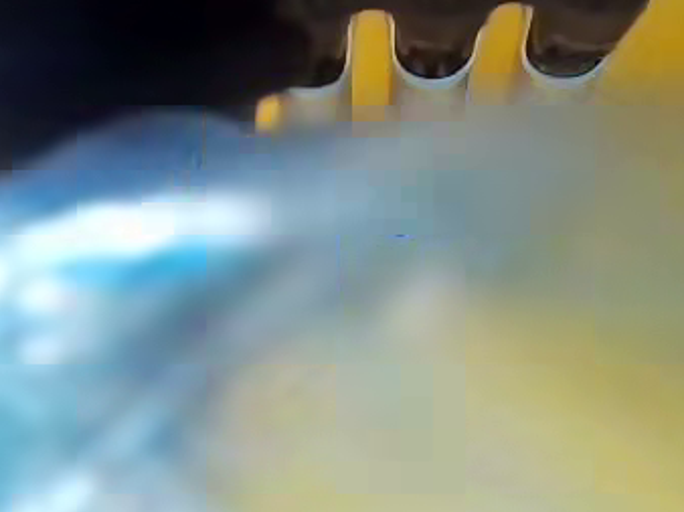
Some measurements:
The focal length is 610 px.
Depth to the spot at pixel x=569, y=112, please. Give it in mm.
Looks like 176 mm.
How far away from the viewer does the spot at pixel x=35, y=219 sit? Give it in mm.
Estimated at 86 mm.
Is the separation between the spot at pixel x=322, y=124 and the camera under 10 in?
Yep.
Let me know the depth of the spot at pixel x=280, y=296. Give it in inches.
Maybe 3.9 in.
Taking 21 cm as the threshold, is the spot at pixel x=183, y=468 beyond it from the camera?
Nope.
